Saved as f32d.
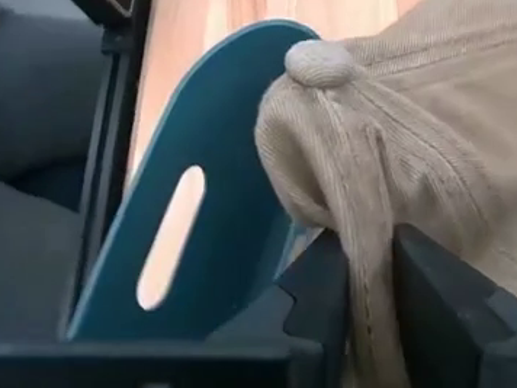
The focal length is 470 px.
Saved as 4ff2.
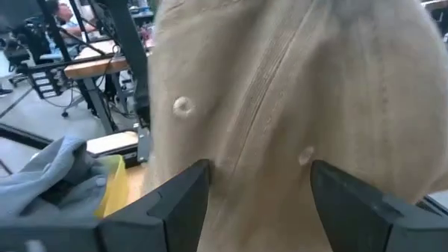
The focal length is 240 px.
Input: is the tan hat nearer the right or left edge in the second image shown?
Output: Right.
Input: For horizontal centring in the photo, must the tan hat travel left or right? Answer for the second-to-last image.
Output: Left.
